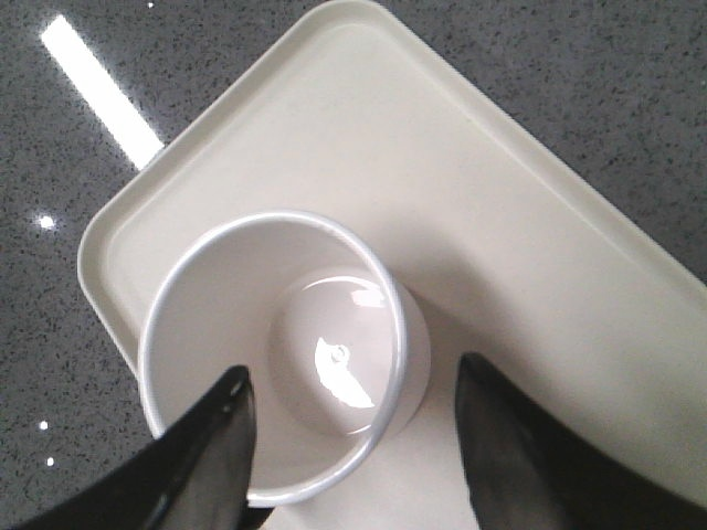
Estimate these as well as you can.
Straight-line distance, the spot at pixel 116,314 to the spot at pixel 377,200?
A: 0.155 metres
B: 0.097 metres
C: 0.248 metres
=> A
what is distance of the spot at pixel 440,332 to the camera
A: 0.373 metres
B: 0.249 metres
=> B
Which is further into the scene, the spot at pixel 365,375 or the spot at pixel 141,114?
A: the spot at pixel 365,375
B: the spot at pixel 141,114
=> B
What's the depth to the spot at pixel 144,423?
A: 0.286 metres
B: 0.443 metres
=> A
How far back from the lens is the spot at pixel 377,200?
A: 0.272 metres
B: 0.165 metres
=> A
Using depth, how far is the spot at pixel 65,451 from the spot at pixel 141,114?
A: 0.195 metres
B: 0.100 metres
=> A
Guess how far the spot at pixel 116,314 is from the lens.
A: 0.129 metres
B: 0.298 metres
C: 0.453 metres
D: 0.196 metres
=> B
